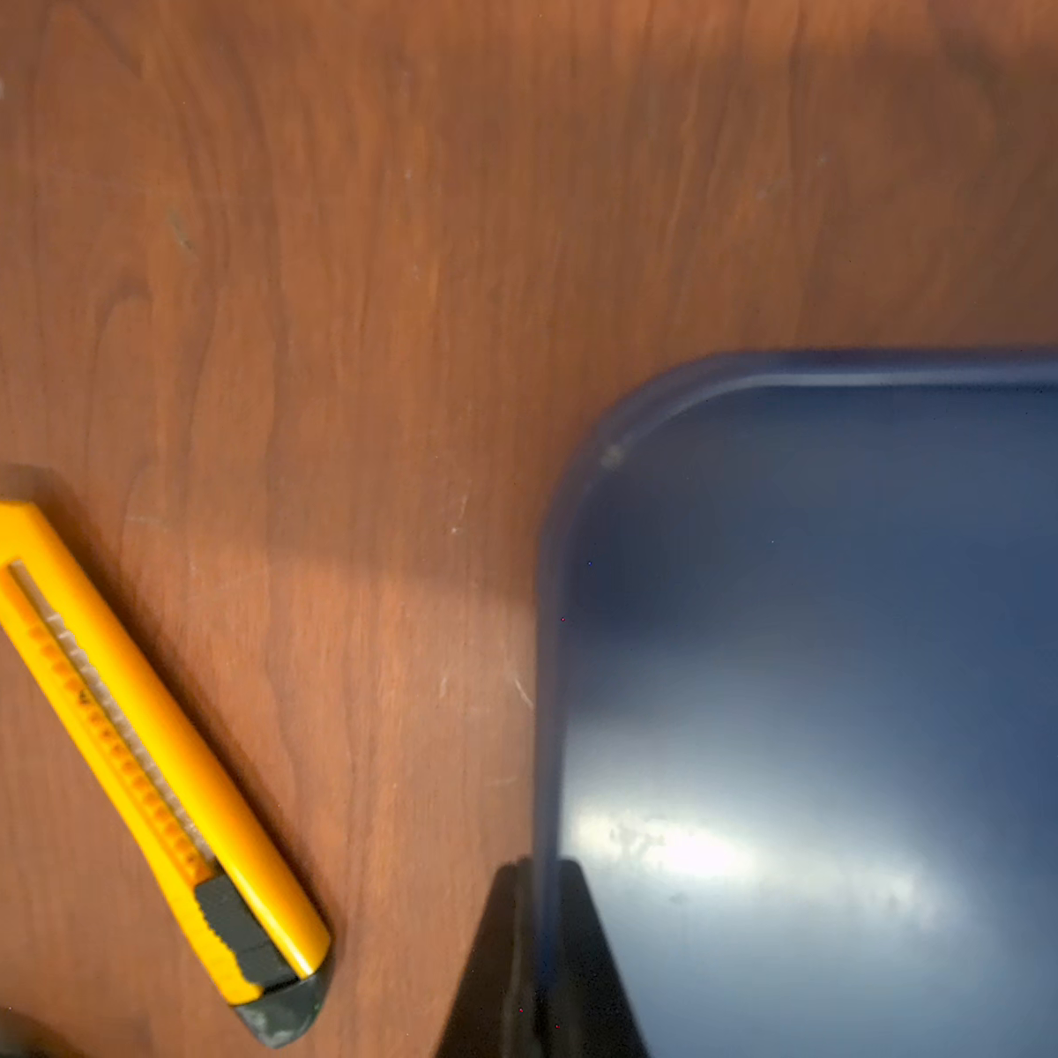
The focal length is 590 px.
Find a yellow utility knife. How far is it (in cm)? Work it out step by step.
Position in the image: (234, 894)
Edges: (103, 788), (197, 731)
Apparent span = √((197 − 103)² + (788 − 731)²) = 110 px
Physical span ≈ 2.7 cm
Depth = focal length × physical span ÷ apparent span = 590 × 2.7 ÷ 110 = 14.5 cm
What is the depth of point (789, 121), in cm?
10.9
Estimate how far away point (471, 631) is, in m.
0.143
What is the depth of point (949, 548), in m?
0.122
